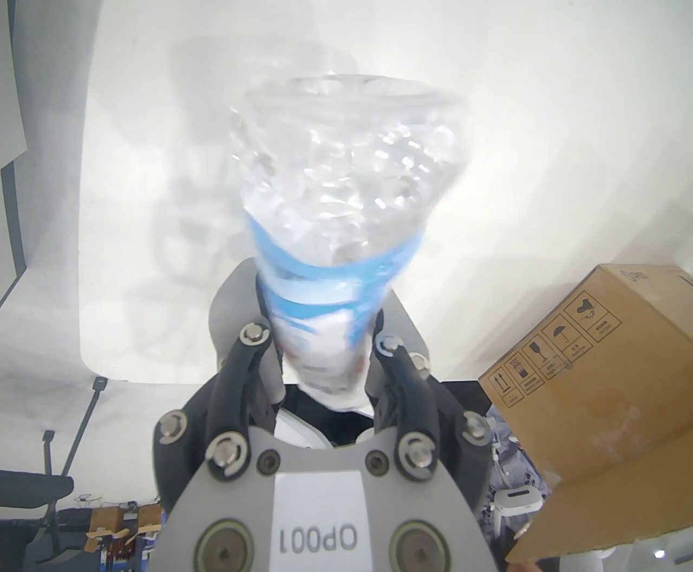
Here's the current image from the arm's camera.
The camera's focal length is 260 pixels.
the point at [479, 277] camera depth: 21 centimetres
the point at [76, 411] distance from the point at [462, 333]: 173 centimetres
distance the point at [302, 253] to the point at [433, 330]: 22 centimetres
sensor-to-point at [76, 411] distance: 116 centimetres
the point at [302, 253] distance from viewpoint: 7 centimetres
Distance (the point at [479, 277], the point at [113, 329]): 26 centimetres
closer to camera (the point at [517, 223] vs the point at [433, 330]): the point at [517, 223]
